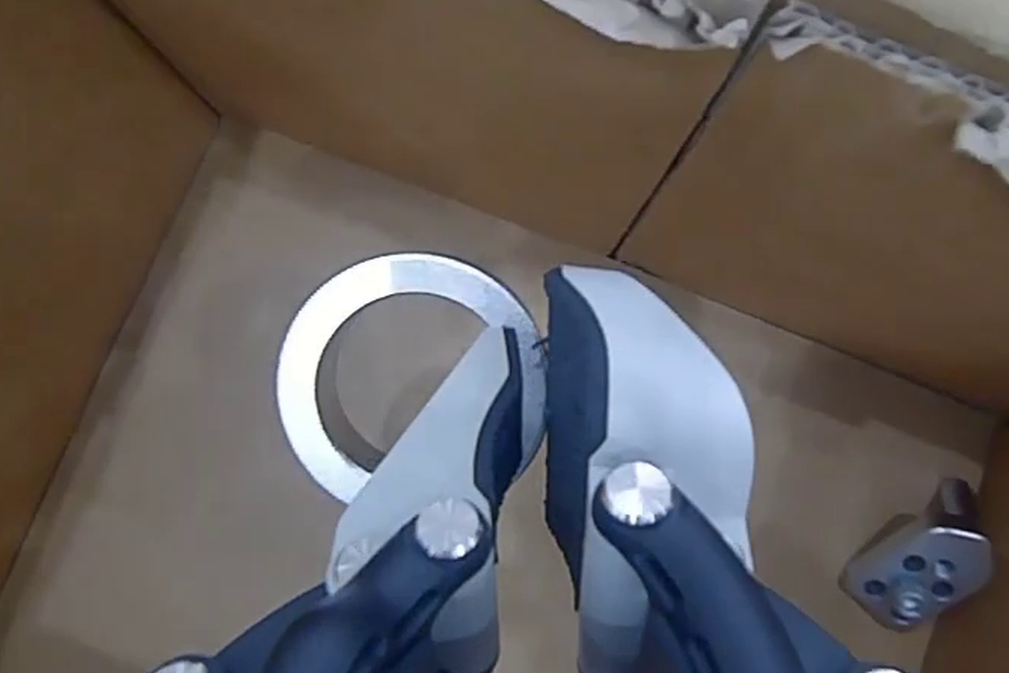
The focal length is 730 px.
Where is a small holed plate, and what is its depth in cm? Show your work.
Position in the image: (917, 581)
Endpoints: (865, 611), (980, 522)
Span in the image = sqrt((980 - 865)^2 + (611 - 522)^2) = 145 px
Real span ≈ 4.6 cm
Depth = focal length * real span / span in the image = 730 * 4.6 / 145 = 23.2 cm
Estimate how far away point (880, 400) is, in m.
0.244
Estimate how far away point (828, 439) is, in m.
0.242
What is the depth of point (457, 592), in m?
0.083
